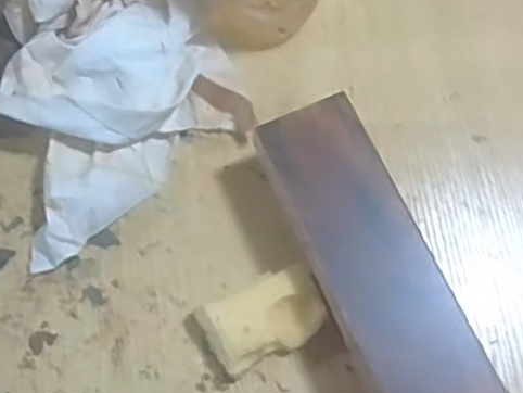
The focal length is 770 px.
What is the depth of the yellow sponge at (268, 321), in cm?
47.2
